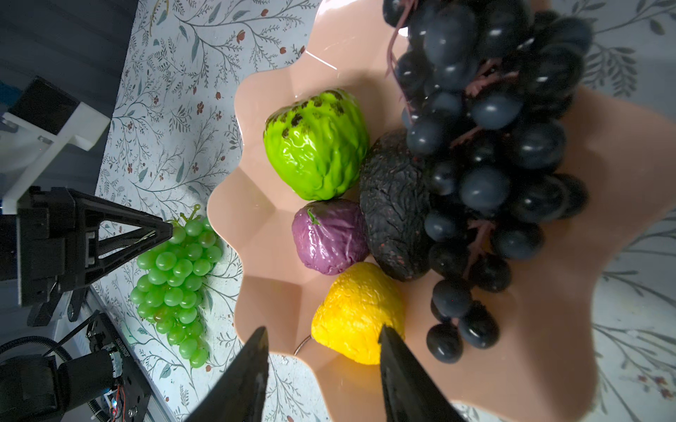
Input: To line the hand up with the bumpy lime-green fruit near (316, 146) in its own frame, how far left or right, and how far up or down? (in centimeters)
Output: 0.8cm left; 5.4cm up
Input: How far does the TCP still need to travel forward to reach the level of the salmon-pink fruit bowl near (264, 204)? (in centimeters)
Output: 12.5cm
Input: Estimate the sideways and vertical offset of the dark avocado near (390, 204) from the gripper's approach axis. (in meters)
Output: 0.036m right; 0.027m up
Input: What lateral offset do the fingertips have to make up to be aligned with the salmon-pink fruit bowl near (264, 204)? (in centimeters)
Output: 5.7cm left
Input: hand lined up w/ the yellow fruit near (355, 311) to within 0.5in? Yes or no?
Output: no
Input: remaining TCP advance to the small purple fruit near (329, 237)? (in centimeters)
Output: 6.8cm
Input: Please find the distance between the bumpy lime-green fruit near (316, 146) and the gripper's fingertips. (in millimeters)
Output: 97mm
